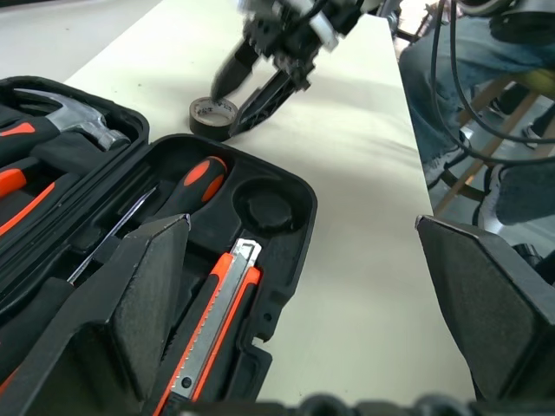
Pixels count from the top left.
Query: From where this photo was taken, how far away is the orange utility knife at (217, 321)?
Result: Estimated at 0.190 metres.
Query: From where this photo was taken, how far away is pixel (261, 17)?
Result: Estimated at 0.246 metres.
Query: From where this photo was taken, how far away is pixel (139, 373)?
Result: Estimated at 0.068 metres.
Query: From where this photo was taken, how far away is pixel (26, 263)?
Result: Estimated at 0.182 metres.
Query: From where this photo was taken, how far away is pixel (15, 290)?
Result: Estimated at 0.177 metres.
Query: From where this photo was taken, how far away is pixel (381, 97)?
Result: Estimated at 0.425 metres.
